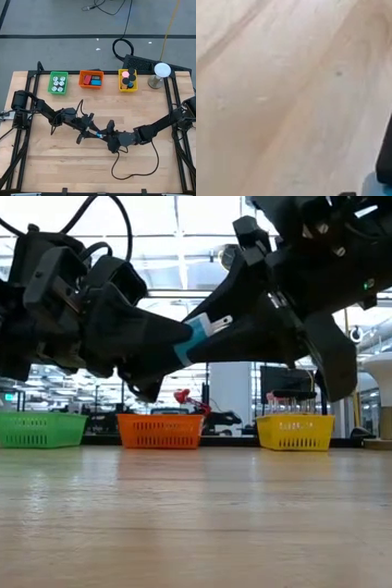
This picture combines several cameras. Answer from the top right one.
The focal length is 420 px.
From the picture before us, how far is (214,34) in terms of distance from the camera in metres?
0.22

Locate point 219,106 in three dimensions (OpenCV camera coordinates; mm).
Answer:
(-33, 4, 209)

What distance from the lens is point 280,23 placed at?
0.26m

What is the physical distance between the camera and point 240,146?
0.21m

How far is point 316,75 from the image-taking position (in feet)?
0.88

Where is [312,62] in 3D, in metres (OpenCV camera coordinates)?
(0.013, -0.022, 0.270)

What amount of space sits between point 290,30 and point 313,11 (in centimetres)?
3.5

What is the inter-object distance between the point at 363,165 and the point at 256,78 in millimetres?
90

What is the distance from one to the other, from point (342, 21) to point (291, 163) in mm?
132

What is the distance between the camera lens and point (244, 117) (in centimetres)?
21.5

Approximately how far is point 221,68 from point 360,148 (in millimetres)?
105

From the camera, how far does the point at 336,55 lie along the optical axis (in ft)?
0.96

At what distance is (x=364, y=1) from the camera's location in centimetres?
35.0

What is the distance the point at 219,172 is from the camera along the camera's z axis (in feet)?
0.64

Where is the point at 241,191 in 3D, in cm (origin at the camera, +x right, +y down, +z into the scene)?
(-2.3, 4.3, 19.8)

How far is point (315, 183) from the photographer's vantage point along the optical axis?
0.758 ft
